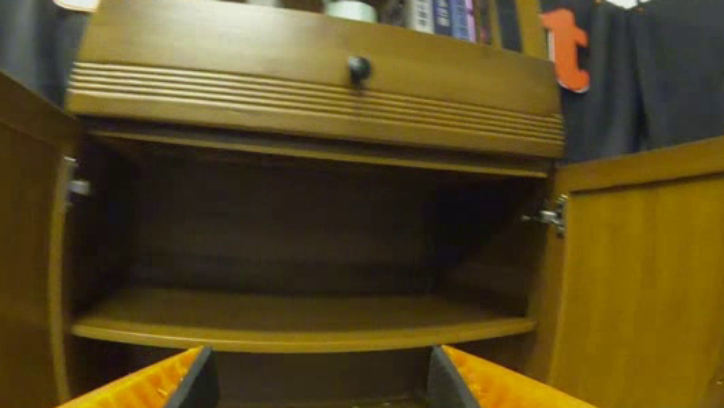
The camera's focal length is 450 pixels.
viewer distance to the spot at pixel (55, 232)	31 centimetres
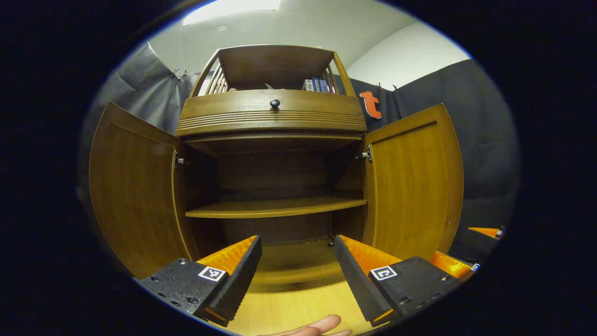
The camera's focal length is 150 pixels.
viewer distance to the spot at pixel (239, 184)	64 centimetres
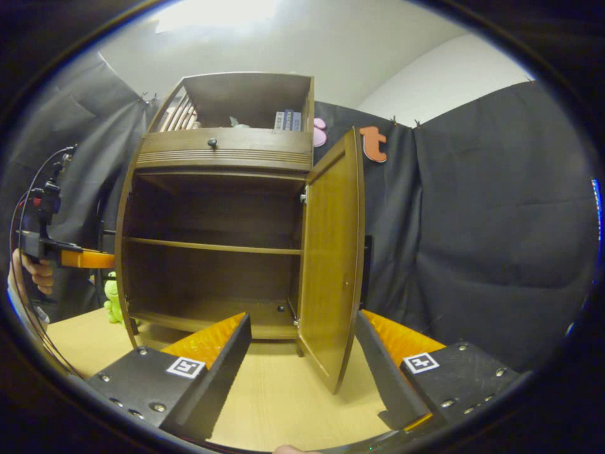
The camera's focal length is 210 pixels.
viewer distance to the spot at pixel (179, 281)	78 centimetres
